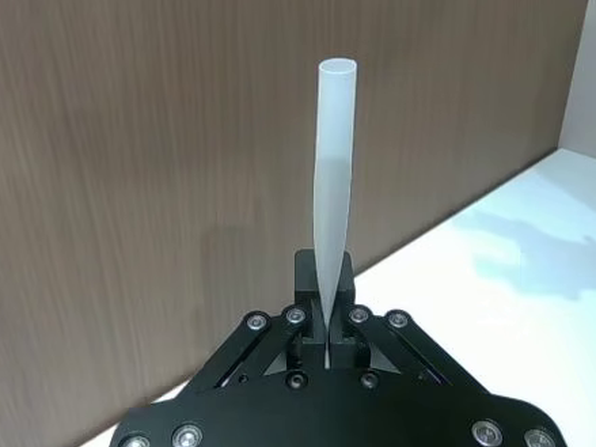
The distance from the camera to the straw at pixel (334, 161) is 14.1 centimeters.
